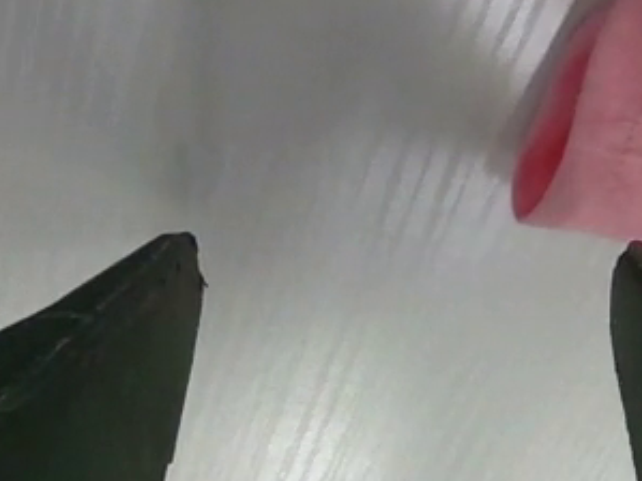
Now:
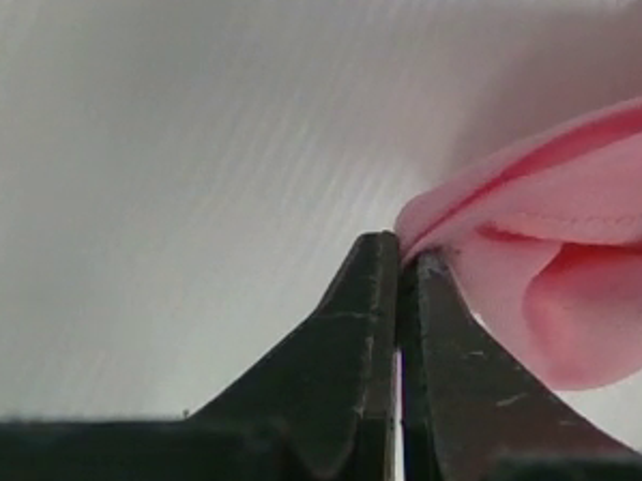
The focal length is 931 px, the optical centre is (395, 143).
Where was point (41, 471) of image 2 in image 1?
on the gripper
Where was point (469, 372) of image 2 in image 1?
on the gripper
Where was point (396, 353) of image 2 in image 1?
on the gripper
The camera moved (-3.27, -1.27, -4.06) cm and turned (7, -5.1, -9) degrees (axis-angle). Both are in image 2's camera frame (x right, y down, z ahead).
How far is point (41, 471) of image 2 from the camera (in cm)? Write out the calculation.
In image 1: it moves with the camera, so can't triangulate
Depth by eye ≈ 3.3 cm
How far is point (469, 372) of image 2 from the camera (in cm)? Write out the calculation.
In image 1: it moves with the camera, so can't triangulate
Depth by eye ≈ 9.1 cm
